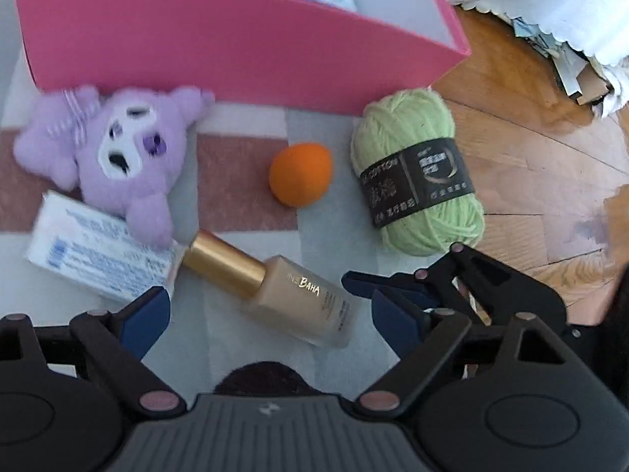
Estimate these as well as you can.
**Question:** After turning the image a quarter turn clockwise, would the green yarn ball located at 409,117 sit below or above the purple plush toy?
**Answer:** below

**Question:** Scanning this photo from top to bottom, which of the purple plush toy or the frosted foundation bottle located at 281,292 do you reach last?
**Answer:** the frosted foundation bottle

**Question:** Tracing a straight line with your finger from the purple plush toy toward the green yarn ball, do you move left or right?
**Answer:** right

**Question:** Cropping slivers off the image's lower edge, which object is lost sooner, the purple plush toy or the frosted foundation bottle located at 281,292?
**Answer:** the frosted foundation bottle

